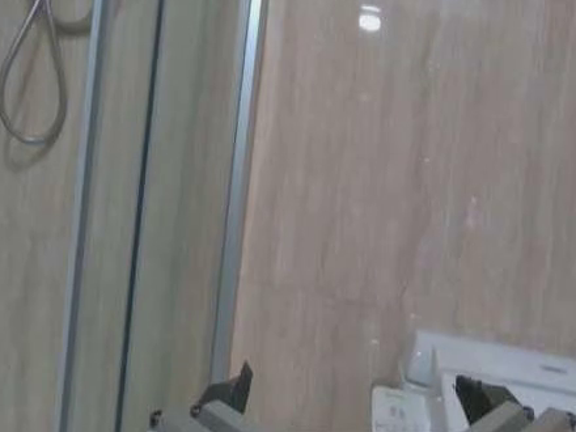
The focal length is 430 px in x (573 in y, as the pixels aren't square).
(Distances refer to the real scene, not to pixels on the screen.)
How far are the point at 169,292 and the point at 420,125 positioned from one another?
55.3cm

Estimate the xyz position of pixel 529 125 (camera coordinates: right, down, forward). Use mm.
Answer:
(504, -144, 845)

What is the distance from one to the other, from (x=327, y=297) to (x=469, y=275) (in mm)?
301

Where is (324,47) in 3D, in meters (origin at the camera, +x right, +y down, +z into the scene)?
(0.079, -0.268, 0.928)

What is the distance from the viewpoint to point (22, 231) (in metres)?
0.96

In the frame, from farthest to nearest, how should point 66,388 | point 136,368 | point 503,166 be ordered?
point 503,166 > point 136,368 > point 66,388

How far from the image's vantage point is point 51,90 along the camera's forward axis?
96.8cm

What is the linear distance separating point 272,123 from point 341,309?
33.3 centimetres

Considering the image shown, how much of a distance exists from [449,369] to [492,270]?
0.30m

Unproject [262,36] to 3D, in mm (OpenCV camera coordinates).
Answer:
(-51, -285, 941)

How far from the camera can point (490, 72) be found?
33.94 inches

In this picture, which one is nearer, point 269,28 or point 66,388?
point 66,388

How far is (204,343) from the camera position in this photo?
2.911ft

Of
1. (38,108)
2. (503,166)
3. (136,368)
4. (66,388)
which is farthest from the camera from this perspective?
(38,108)

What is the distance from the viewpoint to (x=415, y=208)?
878mm

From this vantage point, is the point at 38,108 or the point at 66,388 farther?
the point at 38,108

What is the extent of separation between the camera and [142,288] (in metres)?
0.59

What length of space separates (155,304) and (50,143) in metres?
0.48

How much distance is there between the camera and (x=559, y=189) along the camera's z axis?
0.83 meters

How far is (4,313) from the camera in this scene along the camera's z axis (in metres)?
0.95

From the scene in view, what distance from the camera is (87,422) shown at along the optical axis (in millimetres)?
531

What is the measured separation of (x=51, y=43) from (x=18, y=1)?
9.7 cm

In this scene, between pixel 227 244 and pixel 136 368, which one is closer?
pixel 136 368
